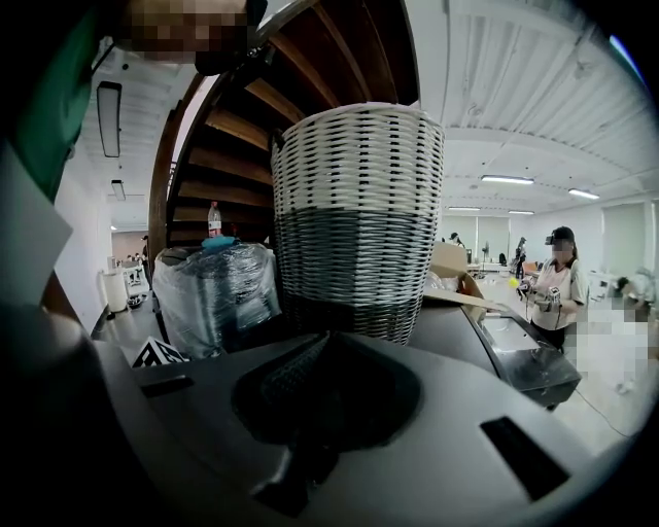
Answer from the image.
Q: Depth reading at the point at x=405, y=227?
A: about 0.198 m
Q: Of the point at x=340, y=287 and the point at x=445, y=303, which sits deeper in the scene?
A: the point at x=445, y=303
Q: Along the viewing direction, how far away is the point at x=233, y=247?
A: about 0.631 m
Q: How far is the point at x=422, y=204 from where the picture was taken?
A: about 0.185 m
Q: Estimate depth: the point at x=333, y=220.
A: about 0.212 m
